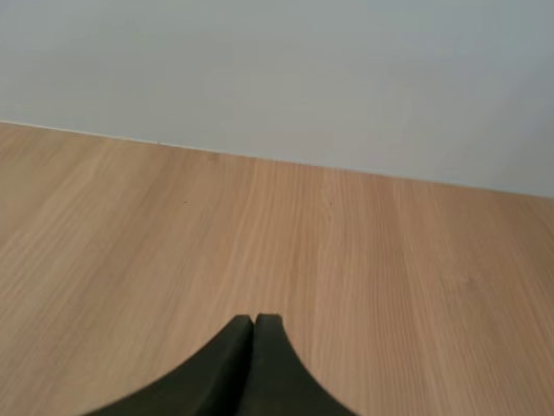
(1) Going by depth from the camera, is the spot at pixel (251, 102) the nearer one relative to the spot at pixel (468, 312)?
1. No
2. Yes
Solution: 1
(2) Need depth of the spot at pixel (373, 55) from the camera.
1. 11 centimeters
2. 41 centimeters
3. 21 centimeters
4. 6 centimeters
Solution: 2
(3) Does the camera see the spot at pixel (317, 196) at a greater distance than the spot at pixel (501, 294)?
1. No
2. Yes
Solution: 2
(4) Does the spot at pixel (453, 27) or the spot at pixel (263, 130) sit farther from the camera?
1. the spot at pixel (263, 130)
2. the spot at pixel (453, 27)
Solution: 1
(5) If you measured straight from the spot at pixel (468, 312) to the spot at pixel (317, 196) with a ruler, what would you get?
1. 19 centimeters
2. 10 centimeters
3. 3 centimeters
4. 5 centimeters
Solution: 1
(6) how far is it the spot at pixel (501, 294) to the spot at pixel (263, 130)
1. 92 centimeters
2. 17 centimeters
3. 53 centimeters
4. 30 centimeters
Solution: 4
